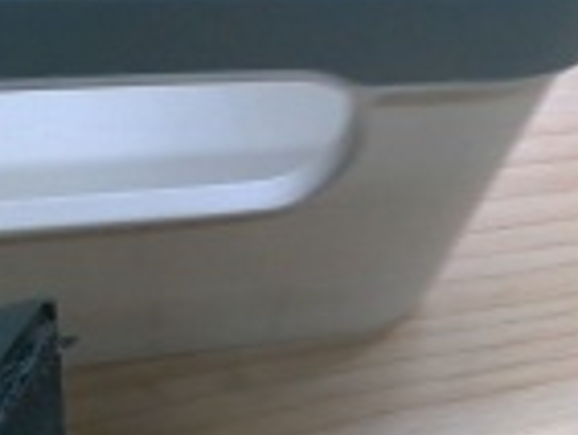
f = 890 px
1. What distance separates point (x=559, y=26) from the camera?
0.125 m.
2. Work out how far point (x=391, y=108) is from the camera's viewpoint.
0.131 m.
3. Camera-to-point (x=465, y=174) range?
0.154 m.
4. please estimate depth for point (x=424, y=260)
0.174 m.
